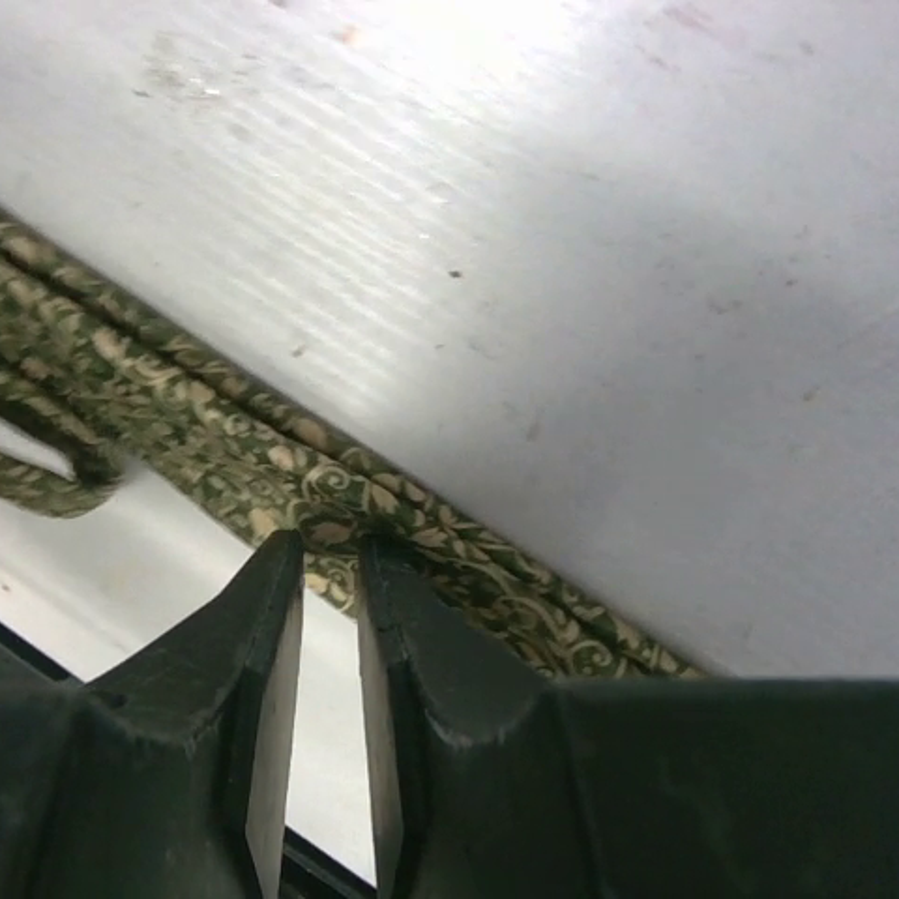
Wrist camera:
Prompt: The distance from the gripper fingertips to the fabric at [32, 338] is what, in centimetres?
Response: about 7 cm

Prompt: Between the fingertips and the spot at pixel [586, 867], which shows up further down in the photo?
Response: the spot at pixel [586, 867]

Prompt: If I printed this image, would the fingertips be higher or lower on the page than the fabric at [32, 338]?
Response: lower

